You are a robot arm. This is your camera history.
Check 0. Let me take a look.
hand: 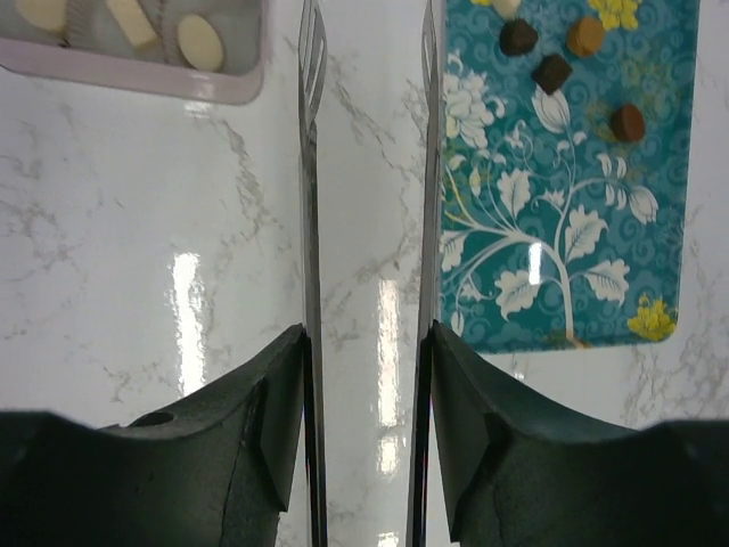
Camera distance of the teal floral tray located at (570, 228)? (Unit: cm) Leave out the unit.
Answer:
42.5
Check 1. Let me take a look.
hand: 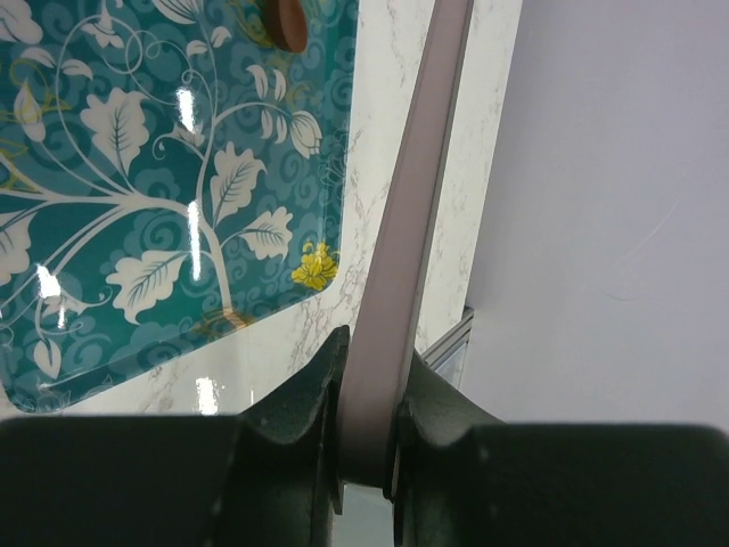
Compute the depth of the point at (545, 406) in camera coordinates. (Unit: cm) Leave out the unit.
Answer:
86.9
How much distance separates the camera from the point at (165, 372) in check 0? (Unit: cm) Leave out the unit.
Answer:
34.7
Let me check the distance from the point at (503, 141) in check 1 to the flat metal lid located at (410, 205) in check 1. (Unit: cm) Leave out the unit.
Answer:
72.0
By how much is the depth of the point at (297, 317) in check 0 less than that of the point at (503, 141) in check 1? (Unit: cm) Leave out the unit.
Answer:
39.6
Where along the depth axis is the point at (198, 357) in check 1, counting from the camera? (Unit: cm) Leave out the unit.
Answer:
33.8
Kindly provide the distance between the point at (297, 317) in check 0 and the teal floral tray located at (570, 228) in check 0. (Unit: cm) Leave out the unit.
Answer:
26.8
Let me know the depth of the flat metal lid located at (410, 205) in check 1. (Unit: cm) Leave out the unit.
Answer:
11.4
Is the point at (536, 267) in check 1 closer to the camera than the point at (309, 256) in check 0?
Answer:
no
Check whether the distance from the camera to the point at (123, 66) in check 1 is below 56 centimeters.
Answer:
yes
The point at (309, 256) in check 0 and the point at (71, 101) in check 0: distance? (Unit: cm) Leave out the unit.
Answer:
20.2
